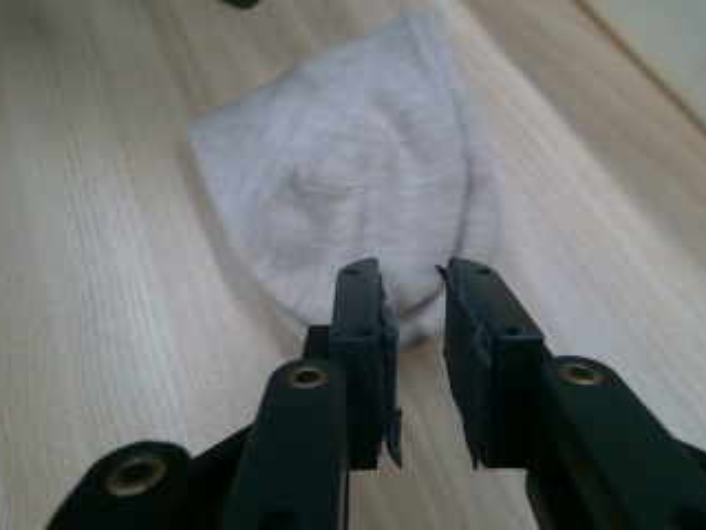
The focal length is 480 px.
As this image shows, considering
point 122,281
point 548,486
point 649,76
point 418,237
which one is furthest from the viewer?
point 649,76

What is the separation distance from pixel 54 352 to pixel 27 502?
0.130 feet

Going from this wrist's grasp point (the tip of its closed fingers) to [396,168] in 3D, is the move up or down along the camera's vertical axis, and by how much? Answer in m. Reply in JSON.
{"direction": "up", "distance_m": 0.030}

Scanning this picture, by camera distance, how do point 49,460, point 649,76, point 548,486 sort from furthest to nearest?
point 649,76
point 49,460
point 548,486

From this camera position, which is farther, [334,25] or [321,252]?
[334,25]

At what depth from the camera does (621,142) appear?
16.7cm

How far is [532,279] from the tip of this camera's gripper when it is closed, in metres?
0.055

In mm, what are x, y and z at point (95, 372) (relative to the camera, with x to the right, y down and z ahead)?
(-74, 31, 140)

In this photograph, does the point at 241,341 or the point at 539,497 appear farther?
the point at 241,341

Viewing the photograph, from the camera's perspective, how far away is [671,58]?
0.165 m

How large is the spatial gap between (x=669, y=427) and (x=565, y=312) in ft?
0.132

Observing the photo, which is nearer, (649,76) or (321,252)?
(321,252)

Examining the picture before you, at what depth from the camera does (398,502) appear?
12.2 cm

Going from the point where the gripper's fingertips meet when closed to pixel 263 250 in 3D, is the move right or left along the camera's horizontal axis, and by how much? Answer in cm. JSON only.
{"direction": "left", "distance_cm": 3.5}

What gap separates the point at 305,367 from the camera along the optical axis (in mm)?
64

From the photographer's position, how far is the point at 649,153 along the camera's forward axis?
165mm

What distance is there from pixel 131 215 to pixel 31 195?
0.037 metres

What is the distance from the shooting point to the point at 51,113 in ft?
0.601

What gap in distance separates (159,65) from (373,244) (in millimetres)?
138

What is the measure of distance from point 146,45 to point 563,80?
0.166m

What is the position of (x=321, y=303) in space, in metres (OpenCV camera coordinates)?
(-0.007, 0.009, 0.110)

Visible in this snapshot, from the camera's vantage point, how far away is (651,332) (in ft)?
0.452

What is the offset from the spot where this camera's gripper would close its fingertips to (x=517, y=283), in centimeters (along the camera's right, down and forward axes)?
(3.7, -0.1, 3.4)

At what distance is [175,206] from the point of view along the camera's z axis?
0.163 meters

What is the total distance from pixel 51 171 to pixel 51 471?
0.331ft

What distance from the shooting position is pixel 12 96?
0.188 metres

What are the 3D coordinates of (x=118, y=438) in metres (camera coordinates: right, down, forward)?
(-0.064, 0.047, 0.132)
